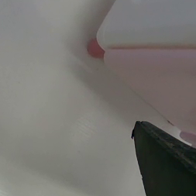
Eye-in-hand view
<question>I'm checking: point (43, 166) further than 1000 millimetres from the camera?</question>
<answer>No</answer>
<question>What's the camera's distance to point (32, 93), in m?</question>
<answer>0.410</answer>
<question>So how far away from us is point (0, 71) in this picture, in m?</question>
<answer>0.378</answer>
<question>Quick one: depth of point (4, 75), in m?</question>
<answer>0.382</answer>
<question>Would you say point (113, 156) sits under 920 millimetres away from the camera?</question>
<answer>Yes</answer>
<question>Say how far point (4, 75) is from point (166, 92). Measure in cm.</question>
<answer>20.1</answer>
